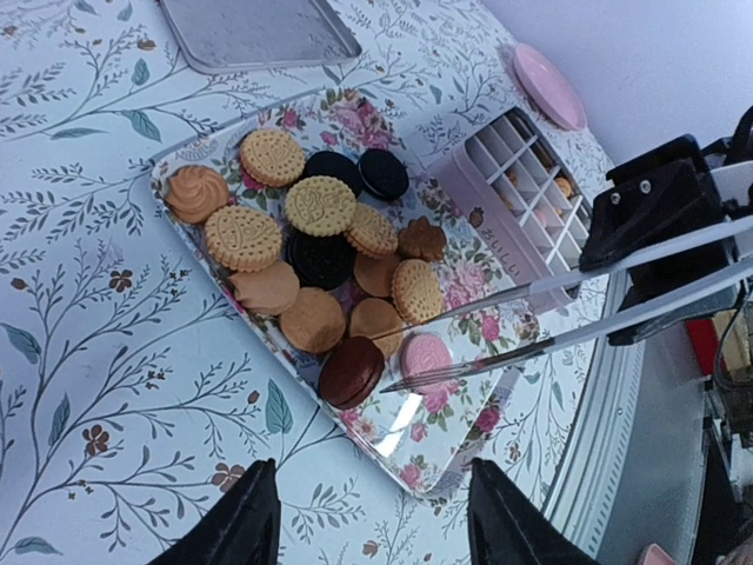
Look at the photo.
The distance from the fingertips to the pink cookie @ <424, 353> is 19.5 cm.
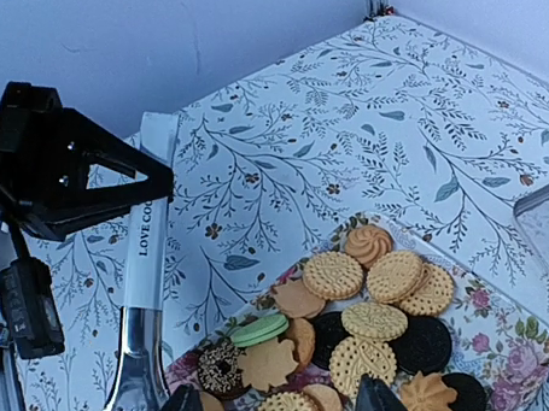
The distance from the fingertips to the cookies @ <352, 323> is 18.9 cm.
